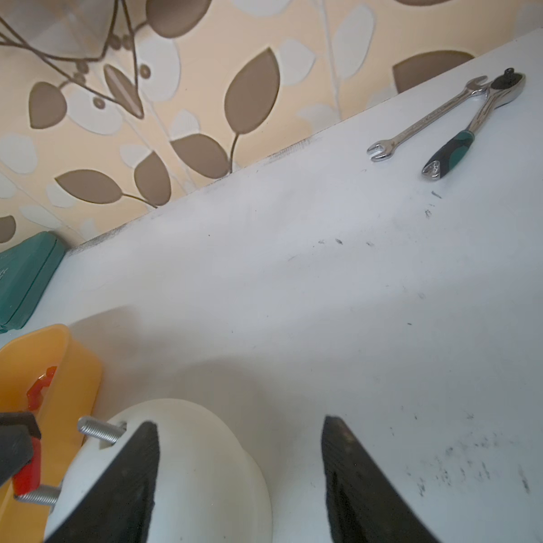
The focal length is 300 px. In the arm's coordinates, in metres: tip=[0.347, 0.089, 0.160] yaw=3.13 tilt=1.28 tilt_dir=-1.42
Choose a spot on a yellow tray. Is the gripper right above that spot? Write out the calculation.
Yellow tray: pixel (7, 521)
Spot straight below the gripper: (351, 512)
Offset right in the image ≈ -0.251 m
Offset up in the image ≈ 0.000 m
Image right, in the arm's axes = (cos(yaw), sin(yaw)) = (cos(3.13), sin(3.13)) = (-1.000, 0.012)
Image up, in the arm's axes = (-sin(yaw), cos(yaw)) = (-0.012, -1.000)
Move = offset right * image right + offset up * image up = -0.251 * (-1.000, 0.012) + 0.000 * (-0.012, -1.000) = (0.251, -0.003) m
Goal = tip + move = (0.347, 0.089) + (0.251, -0.003) = (0.598, 0.086) m
Distance to move = sqrt(0.251^2 + (-0.003)^2) = 0.251 m
Lined up (within 0.02 m)? 0.251 >= 0.02, so no
